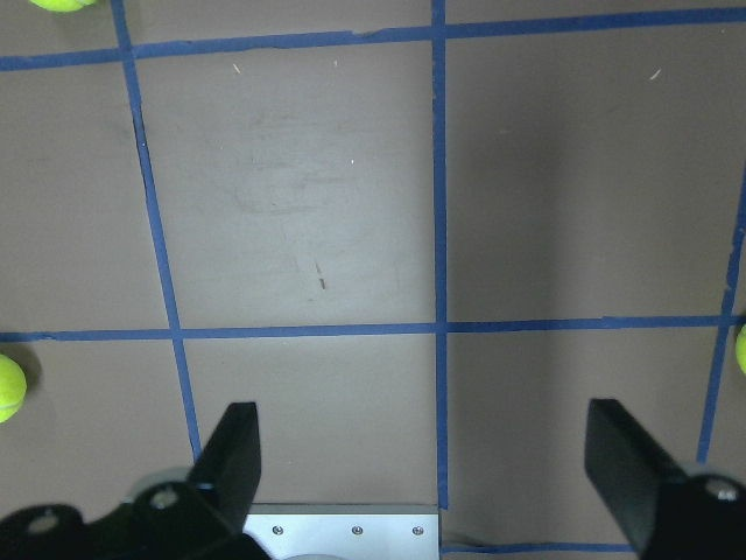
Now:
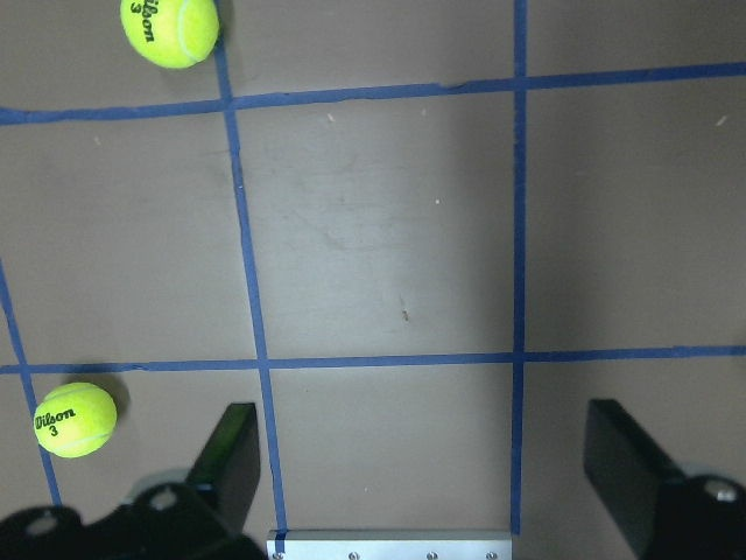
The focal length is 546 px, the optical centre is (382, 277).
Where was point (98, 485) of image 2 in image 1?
[14, 458]
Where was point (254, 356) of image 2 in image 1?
[167, 325]
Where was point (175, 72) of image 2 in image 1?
[68, 18]
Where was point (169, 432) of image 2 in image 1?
[83, 403]
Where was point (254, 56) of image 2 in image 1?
[151, 0]
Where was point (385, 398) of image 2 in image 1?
[305, 369]
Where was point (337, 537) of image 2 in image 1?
[260, 510]
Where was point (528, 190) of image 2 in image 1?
[448, 150]
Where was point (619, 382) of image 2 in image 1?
[547, 354]
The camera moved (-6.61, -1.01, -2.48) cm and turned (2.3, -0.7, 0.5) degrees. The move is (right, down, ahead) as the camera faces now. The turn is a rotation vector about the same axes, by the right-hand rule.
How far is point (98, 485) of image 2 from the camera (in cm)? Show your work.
Same point in image 1: (14, 458)
Lens distortion: small
With the camera's turn undone = (14, 458) rotated by (-2.3, 0.7, -0.5) degrees = (20, 484)
Shift in x = 20 − 98 = -78 px
Pixels from centre = 20 − 382 = -362 px
Depth = (focal length × move right − pixels from centre × move ahead) ÷ shift = (546 × (-6.61) − (-362) × (-2.48)) ÷ (-78) = (-3609.06 − 897.76) ÷ (-78) = -4506.82 ÷ (-78) = 57.8 cm
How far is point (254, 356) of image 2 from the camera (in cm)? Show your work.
Same point in image 1: (167, 325)
Lens distortion: small
With the camera's turn undone = (167, 325) rotated by (-2.3, 0.7, -0.5) degrees = (174, 349)
Shift in x = 174 − 254 = -80 px
Pixels from centre = 174 − 382 = -208 px
Depth = (focal length × move right − pixels from centre × move ahead) ÷ shift = (546 × (-6.61) − (-208) × (-2.48)) ÷ (-80) = (-3609.06 − 515.84) ÷ (-80) = -4124.9 ÷ (-80) = 51.6 cm
